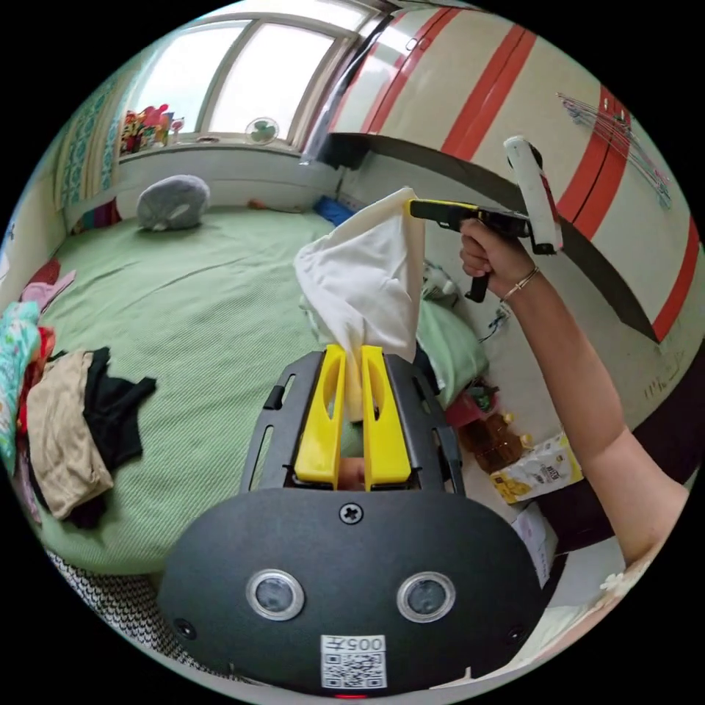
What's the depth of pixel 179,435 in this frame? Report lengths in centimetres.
33.9 centimetres
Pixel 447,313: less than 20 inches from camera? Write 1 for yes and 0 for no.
0
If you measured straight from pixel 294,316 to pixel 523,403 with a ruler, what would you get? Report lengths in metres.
1.505 metres
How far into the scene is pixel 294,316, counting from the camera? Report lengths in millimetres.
692 millimetres
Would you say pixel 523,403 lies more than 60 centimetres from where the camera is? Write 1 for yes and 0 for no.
1
